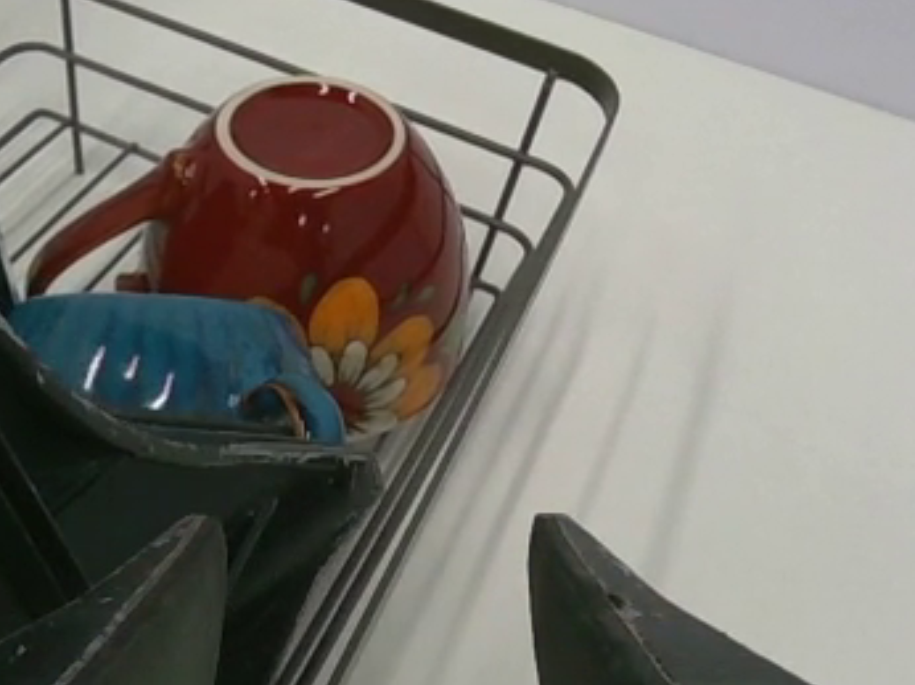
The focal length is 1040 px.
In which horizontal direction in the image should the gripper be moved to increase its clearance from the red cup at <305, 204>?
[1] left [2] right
[2] right
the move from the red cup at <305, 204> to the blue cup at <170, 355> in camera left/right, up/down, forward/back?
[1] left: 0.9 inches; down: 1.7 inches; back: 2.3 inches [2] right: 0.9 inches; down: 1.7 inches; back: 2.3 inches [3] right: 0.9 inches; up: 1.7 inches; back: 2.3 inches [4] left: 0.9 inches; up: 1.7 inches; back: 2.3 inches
[1] left: 0.9 inches; down: 1.7 inches; back: 2.3 inches
